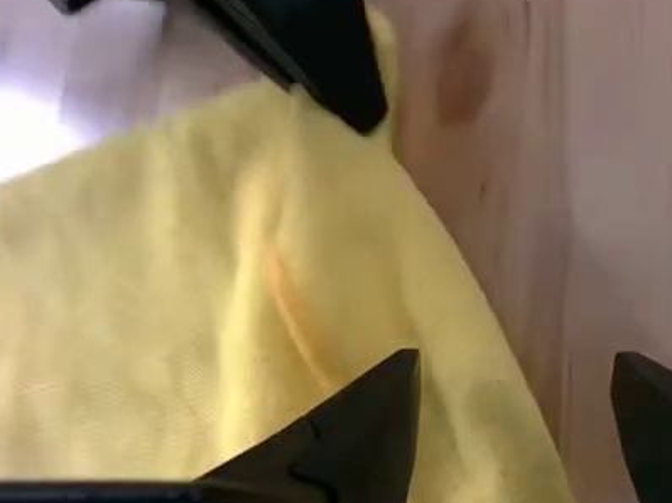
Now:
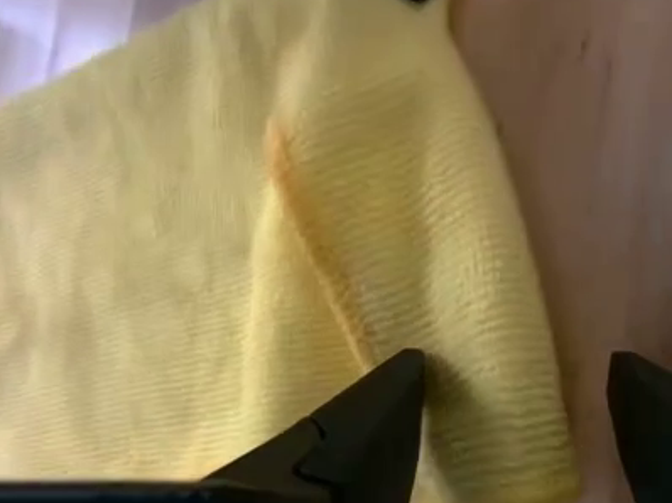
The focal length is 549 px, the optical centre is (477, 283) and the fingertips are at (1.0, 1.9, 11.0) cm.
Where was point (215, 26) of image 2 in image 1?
[172, 145]
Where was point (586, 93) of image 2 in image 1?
[491, 228]
